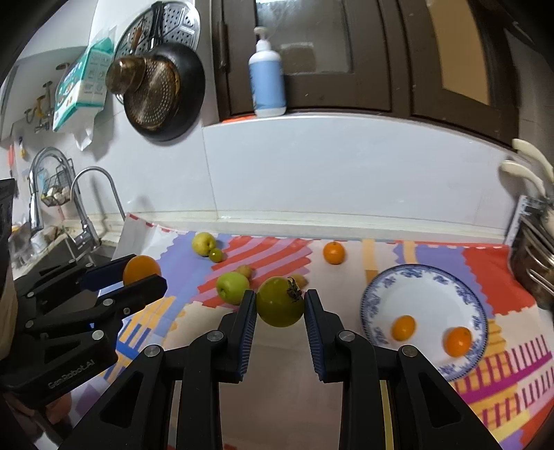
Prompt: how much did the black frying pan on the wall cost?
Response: can't tell what the pan cost just from the photo.

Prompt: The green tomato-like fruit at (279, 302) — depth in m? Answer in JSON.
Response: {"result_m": 0.105}

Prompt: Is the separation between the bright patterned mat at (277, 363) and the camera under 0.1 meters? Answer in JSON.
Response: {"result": false}

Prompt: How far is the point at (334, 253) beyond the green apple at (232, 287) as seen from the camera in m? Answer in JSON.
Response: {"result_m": 0.069}

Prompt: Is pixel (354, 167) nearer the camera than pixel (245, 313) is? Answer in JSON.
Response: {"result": false}

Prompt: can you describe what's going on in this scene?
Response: black robot grippers are working over a kitchen counter covered with a colorful cloth, and the one in the middle is at a round green fruit. more fruit is scattered around and on a plate to the right. a sink, hanging pans and dark cabinets are in the background.

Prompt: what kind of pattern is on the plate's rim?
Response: a mottled blue and white print

